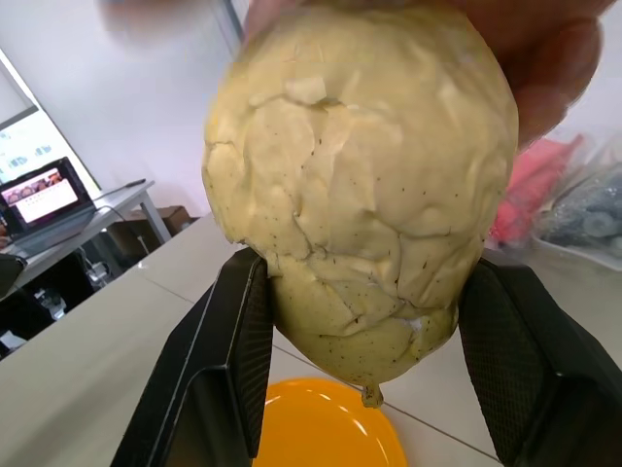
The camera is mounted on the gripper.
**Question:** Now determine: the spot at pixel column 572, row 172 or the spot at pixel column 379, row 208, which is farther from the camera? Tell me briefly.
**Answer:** Farther: the spot at pixel column 572, row 172

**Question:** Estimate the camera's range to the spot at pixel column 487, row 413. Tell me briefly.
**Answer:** 7.5 centimeters or so.

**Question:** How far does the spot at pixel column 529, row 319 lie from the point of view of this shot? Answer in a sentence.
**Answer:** It's roughly 6.3 centimeters from the lens.

